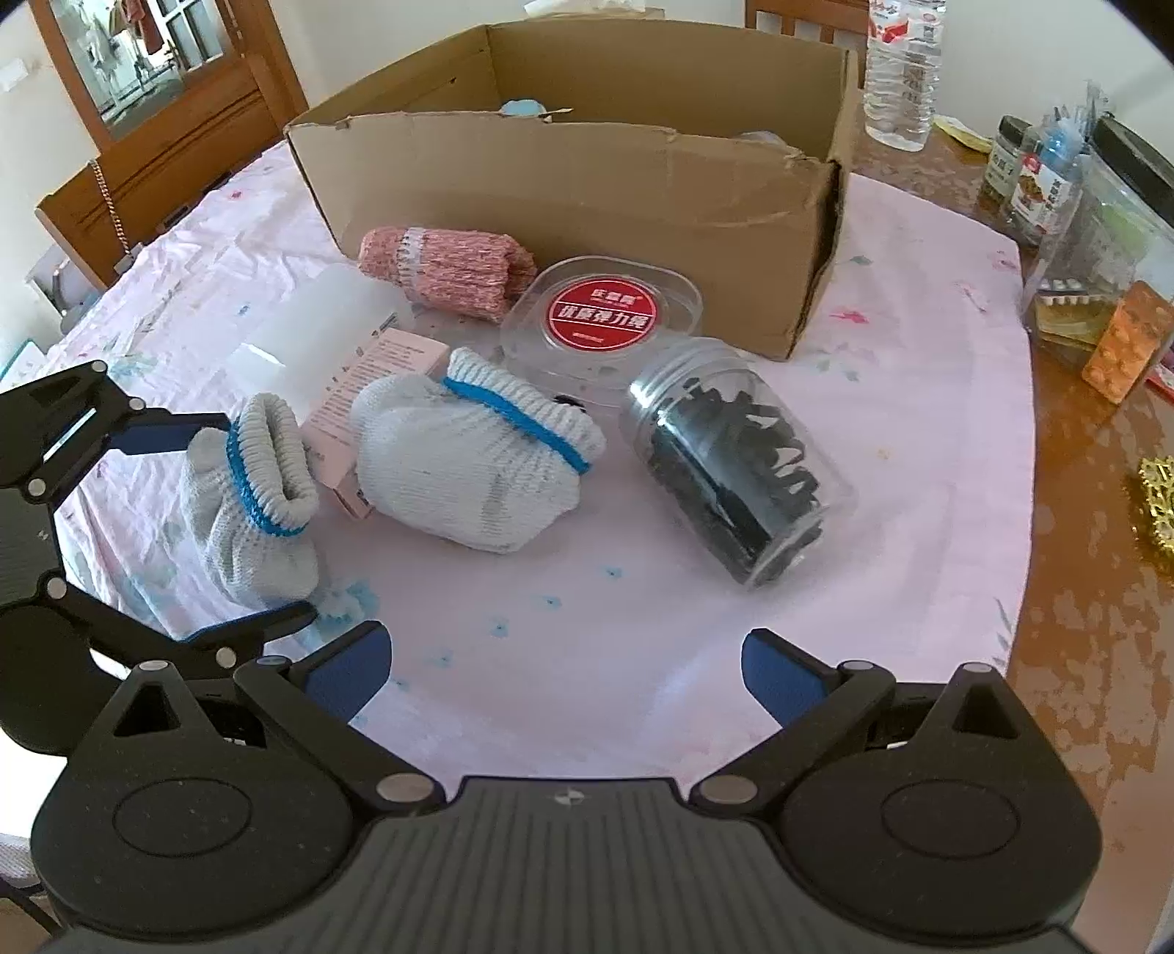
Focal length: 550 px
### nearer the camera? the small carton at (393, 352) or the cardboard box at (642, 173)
The cardboard box.

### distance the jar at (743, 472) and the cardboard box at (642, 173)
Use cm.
11.7 centimeters.

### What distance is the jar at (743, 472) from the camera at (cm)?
16.7 centimeters.

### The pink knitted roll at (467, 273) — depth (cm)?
21.8 centimeters.

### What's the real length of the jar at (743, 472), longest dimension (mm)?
81 millimeters.

